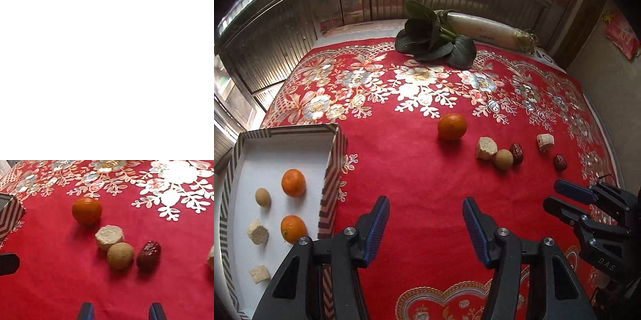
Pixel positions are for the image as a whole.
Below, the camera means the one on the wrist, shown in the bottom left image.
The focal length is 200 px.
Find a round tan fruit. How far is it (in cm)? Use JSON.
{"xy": [120, 256], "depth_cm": 17.7}
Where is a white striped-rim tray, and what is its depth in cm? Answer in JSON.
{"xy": [4, 218], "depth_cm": 25.5}
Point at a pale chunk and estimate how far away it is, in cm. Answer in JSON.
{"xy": [109, 237], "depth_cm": 19.6}
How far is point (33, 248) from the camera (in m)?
0.24
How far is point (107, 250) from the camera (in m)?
0.19
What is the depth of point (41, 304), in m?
0.19
